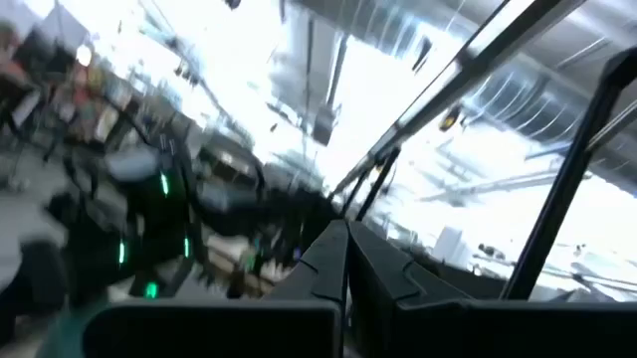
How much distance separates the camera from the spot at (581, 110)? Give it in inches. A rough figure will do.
85 in or so.
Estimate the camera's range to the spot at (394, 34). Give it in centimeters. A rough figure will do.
Approximately 222 cm.
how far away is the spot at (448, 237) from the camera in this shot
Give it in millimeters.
Looks like 4489 mm.
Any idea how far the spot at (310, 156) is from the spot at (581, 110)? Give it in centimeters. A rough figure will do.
Around 348 cm, point to point.
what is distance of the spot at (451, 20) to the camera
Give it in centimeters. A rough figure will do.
Around 202 cm.
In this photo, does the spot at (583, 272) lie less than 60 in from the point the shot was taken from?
No
